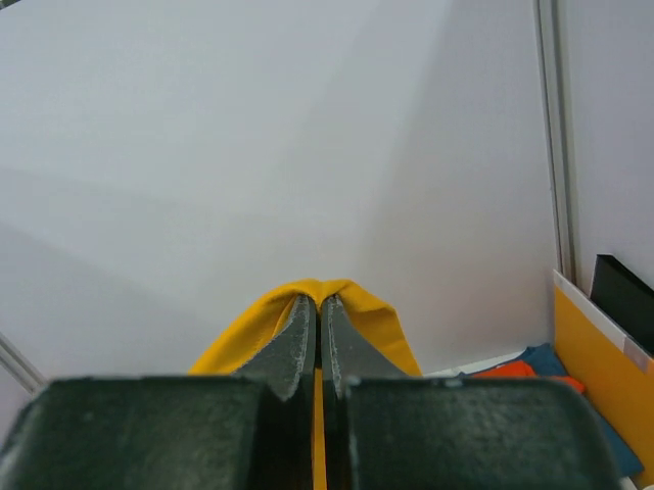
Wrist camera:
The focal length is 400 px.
Prompt: How do the point at (216, 146) and the point at (276, 354) compare, which is closer to the camera?
[A] the point at (216, 146)
[B] the point at (276, 354)
Response: [B] the point at (276, 354)

Prompt: Tell me the distance from the camera to the point at (649, 231).
[A] 20 inches
[B] 34 inches
Response: [A] 20 inches

Prompt: The point at (641, 213) — depth?
[A] 21 inches
[B] 5 inches
[C] 2 inches
[D] 10 inches
Response: [A] 21 inches

